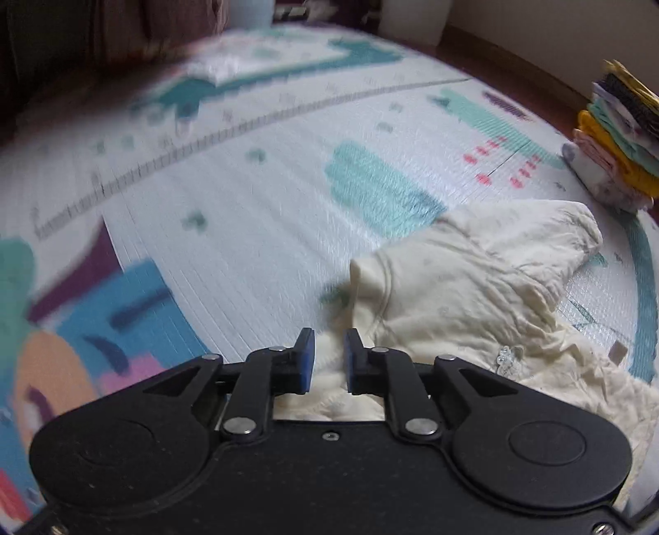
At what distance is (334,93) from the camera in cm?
45.3

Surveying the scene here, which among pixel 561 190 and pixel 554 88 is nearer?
pixel 561 190

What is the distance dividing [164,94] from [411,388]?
62.1cm

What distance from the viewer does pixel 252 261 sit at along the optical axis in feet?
0.790

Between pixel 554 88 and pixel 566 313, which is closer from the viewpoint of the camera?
pixel 566 313

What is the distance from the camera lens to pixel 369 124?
39.4 cm

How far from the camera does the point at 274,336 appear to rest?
0.204 meters

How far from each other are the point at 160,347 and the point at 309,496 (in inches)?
7.58

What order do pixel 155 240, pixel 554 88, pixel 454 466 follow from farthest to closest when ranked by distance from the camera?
pixel 554 88 > pixel 155 240 > pixel 454 466

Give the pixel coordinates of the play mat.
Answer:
(255, 198)

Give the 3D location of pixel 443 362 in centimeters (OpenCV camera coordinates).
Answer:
(3.6, 2.9, 9.0)

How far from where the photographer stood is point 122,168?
31.3 centimetres

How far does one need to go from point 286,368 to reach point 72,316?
0.241m

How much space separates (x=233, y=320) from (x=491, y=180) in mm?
352

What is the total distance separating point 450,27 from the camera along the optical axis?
1.058m

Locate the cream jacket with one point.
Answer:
(474, 288)

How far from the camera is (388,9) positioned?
37.34 inches

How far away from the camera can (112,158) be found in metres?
0.325

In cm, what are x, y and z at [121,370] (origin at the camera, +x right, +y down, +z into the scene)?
(-15.7, 7.5, 18.0)
